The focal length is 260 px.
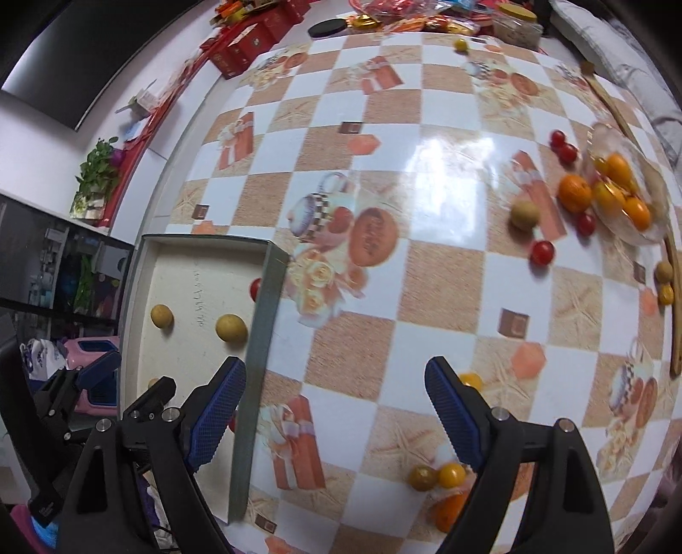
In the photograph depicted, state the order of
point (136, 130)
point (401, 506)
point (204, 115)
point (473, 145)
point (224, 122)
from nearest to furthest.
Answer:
point (401, 506), point (473, 145), point (224, 122), point (136, 130), point (204, 115)

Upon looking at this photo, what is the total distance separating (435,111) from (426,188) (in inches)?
4.14

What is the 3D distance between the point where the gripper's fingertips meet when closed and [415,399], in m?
0.090

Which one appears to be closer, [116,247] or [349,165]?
[349,165]

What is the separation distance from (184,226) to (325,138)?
8.02 inches

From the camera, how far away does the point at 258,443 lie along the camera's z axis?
213 millimetres

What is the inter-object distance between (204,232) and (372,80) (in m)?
0.283

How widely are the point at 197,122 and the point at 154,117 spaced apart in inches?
14.42

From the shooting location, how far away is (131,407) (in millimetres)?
126

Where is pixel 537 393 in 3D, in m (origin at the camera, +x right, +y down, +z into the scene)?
(0.158, 0.080, 0.147)

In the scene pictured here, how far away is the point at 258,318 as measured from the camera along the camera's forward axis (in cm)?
20.4

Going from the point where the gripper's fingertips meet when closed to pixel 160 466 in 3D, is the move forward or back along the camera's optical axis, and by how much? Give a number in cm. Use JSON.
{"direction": "back", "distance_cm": 8.2}

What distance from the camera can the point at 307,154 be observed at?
0.833ft

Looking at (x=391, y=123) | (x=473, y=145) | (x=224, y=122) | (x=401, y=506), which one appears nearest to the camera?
(x=401, y=506)

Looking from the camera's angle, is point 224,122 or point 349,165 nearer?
point 349,165

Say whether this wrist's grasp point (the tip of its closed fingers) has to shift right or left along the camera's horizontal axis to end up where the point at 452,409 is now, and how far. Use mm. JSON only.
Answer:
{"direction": "right", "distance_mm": 41}

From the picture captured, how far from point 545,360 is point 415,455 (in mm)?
127

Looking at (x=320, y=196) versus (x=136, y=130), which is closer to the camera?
(x=320, y=196)

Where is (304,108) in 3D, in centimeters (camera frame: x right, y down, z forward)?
(-3.8, -23.2, 27.3)

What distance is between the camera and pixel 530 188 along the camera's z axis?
174 millimetres

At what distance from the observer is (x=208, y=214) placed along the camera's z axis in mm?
282

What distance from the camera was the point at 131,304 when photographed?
10.33 inches

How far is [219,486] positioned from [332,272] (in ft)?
0.876

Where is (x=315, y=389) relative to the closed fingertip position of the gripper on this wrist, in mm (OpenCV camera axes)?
(-17, 45, 77)

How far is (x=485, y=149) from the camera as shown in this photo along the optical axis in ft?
0.633

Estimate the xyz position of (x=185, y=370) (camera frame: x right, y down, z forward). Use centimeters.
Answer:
(-16.3, 8.7, 24.5)

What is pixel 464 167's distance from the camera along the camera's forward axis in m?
0.197
